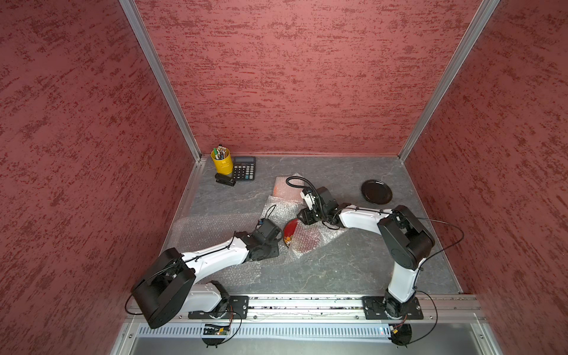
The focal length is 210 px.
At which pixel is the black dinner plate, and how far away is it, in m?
(372, 190), 1.078 m
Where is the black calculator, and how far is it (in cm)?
(244, 167), 114.5 cm
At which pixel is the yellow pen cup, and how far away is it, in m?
(222, 158), 1.053 m
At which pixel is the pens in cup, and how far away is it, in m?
(220, 152), 1.014 m
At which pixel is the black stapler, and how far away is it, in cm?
(225, 179), 108.9 cm
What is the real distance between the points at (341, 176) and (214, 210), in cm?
66.8
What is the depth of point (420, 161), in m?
1.116
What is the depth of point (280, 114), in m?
1.048
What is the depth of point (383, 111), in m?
1.041
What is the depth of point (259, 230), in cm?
69.4
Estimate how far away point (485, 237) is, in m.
0.748
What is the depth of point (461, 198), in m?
0.850
